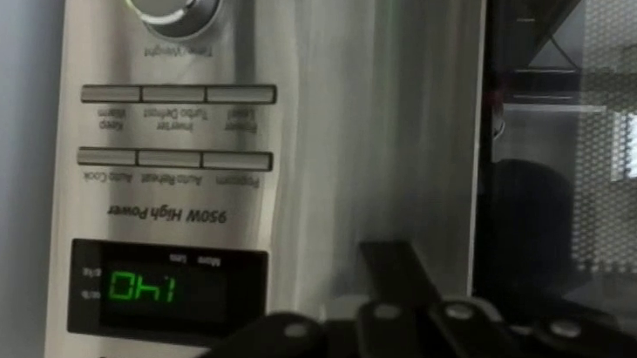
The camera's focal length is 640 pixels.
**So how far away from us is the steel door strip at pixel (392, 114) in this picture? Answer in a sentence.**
The distance between the camera and the steel door strip at pixel (392, 114) comes out to 0.178 m.

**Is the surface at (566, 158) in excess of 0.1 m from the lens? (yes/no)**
yes

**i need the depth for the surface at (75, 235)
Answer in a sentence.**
The surface at (75, 235) is at a depth of 0.205 m.

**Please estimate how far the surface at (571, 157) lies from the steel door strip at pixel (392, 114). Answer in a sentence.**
As the crow flies, the surface at (571, 157) to the steel door strip at pixel (392, 114) is 0.056 m.

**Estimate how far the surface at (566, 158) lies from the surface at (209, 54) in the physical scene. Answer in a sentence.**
The distance separating the surface at (209, 54) and the surface at (566, 158) is roughly 0.111 m.

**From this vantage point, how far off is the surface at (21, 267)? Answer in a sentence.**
From the lens, the surface at (21, 267) is about 0.252 m away.

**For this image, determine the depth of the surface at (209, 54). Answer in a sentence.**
The camera sees the surface at (209, 54) at a depth of 0.200 m.

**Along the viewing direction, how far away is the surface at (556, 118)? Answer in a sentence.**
The depth of the surface at (556, 118) is 0.193 m.

